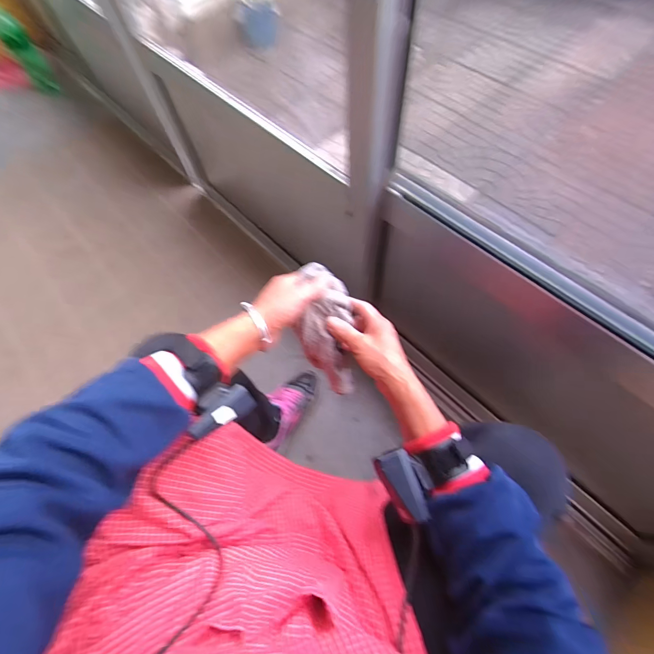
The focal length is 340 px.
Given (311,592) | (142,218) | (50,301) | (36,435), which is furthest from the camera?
(142,218)

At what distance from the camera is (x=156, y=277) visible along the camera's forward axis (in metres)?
1.058

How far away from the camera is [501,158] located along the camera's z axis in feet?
5.160

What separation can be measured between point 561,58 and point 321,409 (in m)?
2.462

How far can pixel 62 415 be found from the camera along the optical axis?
0.258m

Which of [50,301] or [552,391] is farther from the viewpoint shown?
[50,301]

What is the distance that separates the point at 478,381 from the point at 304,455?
497 millimetres

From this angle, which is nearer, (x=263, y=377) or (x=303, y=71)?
(x=263, y=377)

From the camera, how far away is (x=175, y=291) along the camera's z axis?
1.025 m

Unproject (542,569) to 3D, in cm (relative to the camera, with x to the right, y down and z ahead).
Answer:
(17.8, 20.0, 28.0)

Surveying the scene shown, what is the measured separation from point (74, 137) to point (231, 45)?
1.291 metres

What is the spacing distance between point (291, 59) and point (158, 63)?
1.670 metres

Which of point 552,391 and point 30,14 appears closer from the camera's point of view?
point 552,391

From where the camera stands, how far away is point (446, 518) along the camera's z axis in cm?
32.0

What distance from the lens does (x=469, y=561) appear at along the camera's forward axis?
0.297 metres

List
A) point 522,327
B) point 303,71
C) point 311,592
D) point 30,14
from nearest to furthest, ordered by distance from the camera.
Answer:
point 311,592 → point 522,327 → point 30,14 → point 303,71

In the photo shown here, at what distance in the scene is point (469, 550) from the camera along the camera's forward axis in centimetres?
30.0

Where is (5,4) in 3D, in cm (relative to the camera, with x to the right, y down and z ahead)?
(-134.4, -134.6, 141.7)

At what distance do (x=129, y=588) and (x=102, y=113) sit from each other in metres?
1.797

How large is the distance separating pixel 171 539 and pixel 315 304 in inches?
11.92

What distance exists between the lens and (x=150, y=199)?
1.209 meters

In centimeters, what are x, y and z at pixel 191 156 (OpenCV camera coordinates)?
(-41.8, -52.5, 104.6)

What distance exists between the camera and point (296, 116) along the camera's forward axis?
223.1cm
